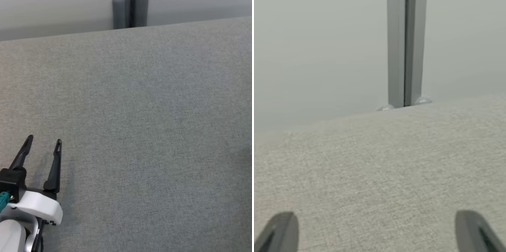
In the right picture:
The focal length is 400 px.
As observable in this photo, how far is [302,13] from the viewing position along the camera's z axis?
59.2cm

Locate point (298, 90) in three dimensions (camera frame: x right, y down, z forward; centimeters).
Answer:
(-12.6, -5.3, 63.5)

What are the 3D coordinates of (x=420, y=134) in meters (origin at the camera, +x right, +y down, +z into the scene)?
(0.032, 0.007, 0.320)

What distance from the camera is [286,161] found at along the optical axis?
0.946 feet

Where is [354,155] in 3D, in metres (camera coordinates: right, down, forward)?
(-0.018, 0.022, 0.290)

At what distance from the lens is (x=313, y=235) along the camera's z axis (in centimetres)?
20.9

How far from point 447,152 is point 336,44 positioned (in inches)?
15.11

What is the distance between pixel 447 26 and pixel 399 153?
1.461 ft

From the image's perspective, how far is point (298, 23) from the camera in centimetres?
59.6

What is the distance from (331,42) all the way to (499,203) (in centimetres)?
45.3

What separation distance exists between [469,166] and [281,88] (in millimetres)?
423

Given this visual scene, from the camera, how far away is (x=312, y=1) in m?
0.59

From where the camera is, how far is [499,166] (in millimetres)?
265

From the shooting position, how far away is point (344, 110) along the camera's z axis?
67.4cm

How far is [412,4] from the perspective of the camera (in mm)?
649

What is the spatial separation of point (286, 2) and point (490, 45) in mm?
352

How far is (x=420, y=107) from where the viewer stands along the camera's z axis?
385 mm

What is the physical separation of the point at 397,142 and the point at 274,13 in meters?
0.36
